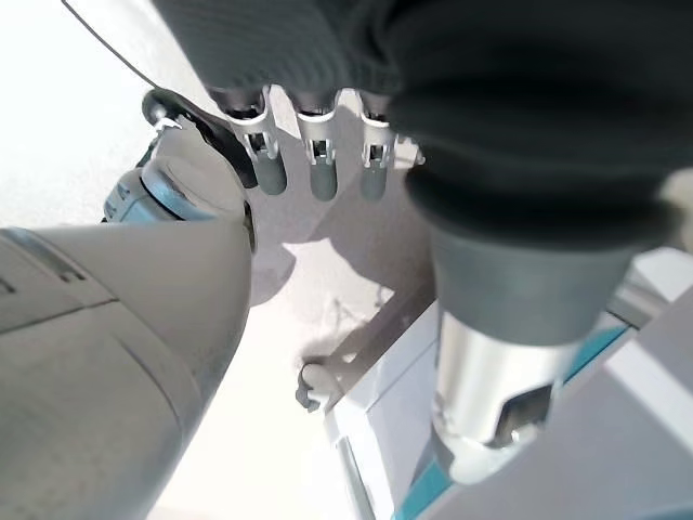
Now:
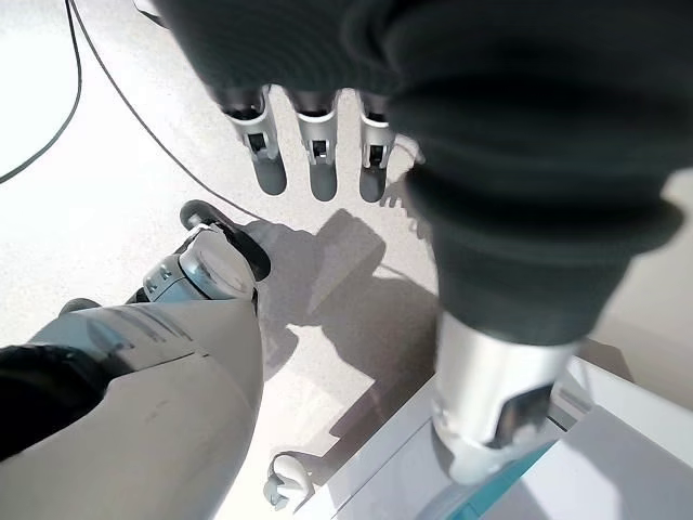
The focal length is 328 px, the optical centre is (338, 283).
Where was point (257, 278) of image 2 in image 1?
[246, 186]
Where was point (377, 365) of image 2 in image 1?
[397, 274]
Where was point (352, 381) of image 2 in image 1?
[372, 292]
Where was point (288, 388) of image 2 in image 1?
[306, 302]
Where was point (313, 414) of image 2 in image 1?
[335, 325]
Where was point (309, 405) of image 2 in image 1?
[329, 317]
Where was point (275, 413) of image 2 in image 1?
[296, 327]
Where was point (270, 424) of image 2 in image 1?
[293, 337]
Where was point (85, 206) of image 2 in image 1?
[37, 114]
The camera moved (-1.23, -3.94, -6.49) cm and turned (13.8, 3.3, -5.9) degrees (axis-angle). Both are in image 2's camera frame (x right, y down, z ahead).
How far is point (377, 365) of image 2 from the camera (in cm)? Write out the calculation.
Same point in image 1: (397, 274)
Lens distortion: small
Without the rotation = (397, 274) rotated by (-13.8, -3.3, 5.9) degrees = (375, 359)
Disparity in y = 359 - 365 = -6 px, too small to triangulate
Depth by eye: about 80.2 cm
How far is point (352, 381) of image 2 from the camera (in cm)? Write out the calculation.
Same point in image 1: (372, 292)
Lens distortion: small
Without the rotation = (372, 292) rotated by (-13.8, -3.3, 5.9) degrees = (349, 375)
Disparity in y = 375 - 381 = -6 px, too small to triangulate
Depth by eye: about 80.4 cm
